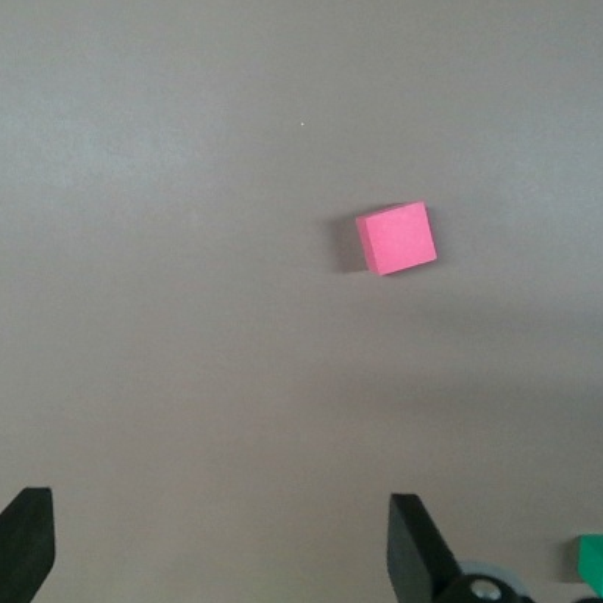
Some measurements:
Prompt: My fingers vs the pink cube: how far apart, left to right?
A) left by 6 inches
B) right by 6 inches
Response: B)

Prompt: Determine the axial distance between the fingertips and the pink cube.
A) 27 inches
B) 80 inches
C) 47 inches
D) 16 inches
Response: D)

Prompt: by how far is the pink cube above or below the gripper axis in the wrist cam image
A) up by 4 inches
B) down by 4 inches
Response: A)

